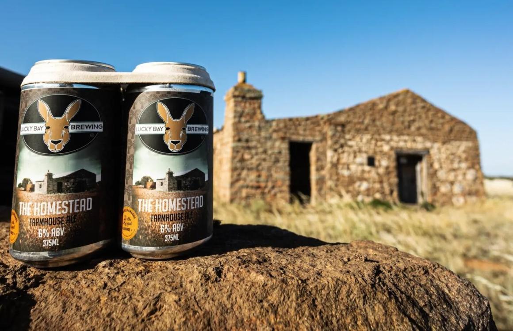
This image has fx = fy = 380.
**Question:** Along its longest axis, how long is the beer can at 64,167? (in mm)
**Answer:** About 132 millimetres.

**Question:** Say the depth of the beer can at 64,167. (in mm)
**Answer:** About 242 millimetres.

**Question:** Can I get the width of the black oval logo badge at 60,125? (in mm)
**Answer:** About 52 millimetres.

